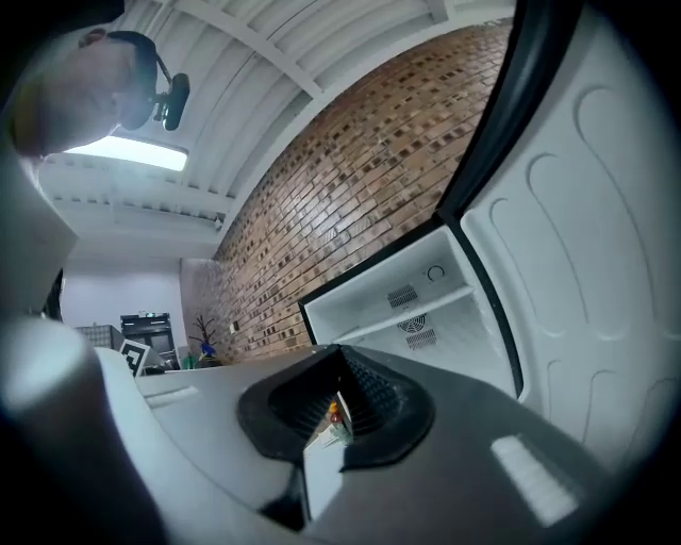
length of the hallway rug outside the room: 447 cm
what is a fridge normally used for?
it's used to keep food and drinks cold so they stay fresh.
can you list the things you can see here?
there's a person wearing something on their head, a ceiling light, a brick wall, an open white fridge with its door, a black and white marker and a dark gripper part.
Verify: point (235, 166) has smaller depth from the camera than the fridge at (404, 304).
no
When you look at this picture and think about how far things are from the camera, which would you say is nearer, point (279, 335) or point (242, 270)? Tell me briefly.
That's point (279, 335).
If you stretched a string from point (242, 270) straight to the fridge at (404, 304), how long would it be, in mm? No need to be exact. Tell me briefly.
About 1407 mm.
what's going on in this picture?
it's a fisheye view from a gripper near an open, mostly empty white fridge by a brick wall, with a person wearing headgear leaning in at the left.
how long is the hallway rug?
447 cm
